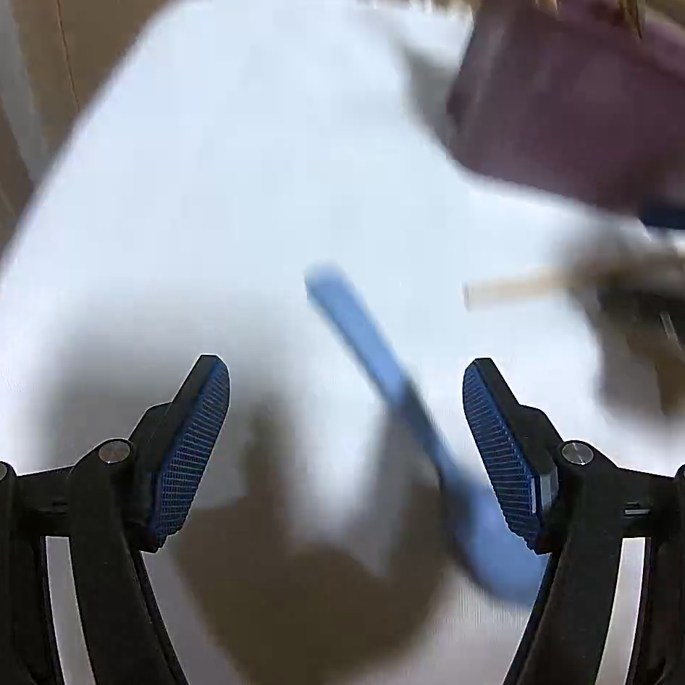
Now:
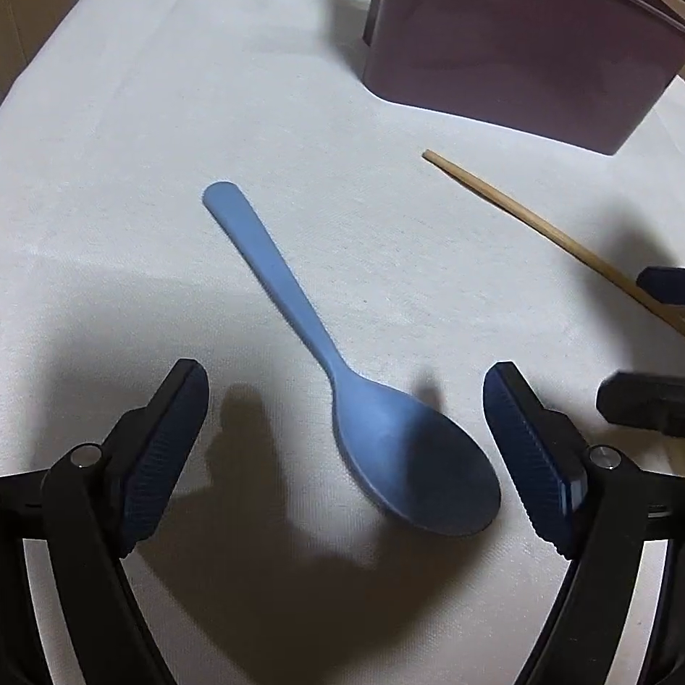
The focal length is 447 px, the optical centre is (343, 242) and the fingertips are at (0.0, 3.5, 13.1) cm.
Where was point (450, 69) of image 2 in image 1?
[544, 150]
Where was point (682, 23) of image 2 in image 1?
out of view
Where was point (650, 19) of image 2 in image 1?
out of view
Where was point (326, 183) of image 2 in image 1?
[429, 269]
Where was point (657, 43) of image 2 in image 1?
out of view
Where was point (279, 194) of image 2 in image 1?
[383, 281]
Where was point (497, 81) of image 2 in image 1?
[585, 163]
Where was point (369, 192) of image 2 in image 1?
[471, 279]
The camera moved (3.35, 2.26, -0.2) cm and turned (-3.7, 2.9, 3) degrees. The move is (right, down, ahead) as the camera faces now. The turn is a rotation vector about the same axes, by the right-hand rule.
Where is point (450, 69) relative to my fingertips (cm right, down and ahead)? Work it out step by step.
Match in image 1: (544, 150)
Lens distortion: too large to triangulate
Depth by eye ≈ 20.9 cm
Right of the camera ≈ 5.4 cm
Down from the camera ≈ -8.8 cm
From the fingertips = (right, down, depth) − fingertips = (5.4, -8.8, 20.9) − (0.0, 3.5, 13.1) = (5.4, -12.3, 7.8) cm
Between the fingers? no
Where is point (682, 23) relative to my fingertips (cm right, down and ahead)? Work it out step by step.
Match in image 1: out of view, so can't triangulate
Depth by eye ≈ 18.6 cm
Right of the camera ≈ 20.4 cm
Down from the camera ≈ -13.2 cm
From the fingertips = (right, down, depth) − fingertips = (20.4, -13.2, 18.6) − (0.0, 3.5, 13.1) = (20.4, -16.7, 5.5) cm
Between the fingers? no
